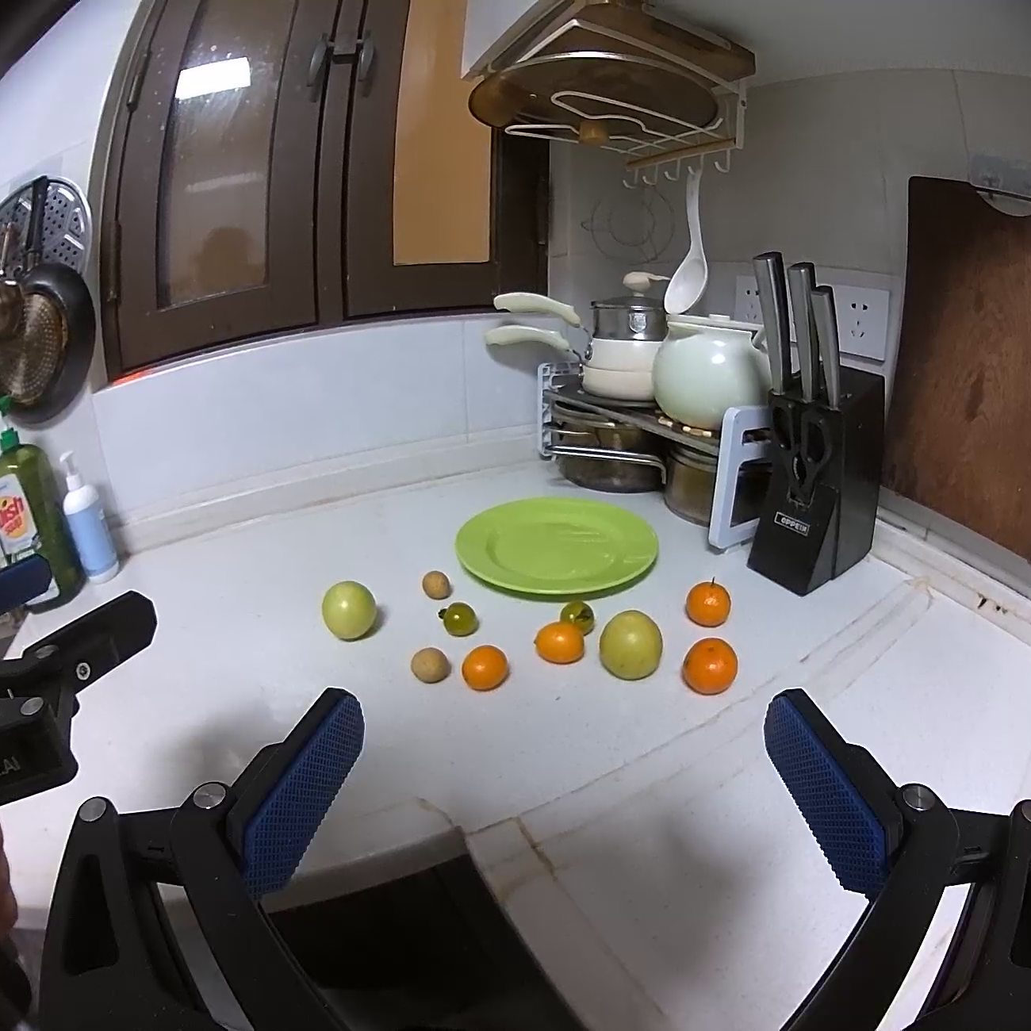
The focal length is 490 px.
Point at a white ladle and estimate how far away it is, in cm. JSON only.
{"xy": [687, 284], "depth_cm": 58.5}
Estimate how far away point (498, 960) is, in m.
0.19
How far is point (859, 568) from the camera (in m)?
0.52
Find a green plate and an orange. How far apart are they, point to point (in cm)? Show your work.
Green plate: pixel (533, 546), depth ≈ 55.2 cm
Orange: pixel (709, 667), depth ≈ 34.1 cm
Gap across the image ≈ 16.7 cm
Depth gap = 55.2 - 34.1 = 21.1 cm
Total distance = √(gap across the image² + depth gap²) = √(16.7² + 21.1²) = 26.9 cm
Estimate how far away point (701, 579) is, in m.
0.50
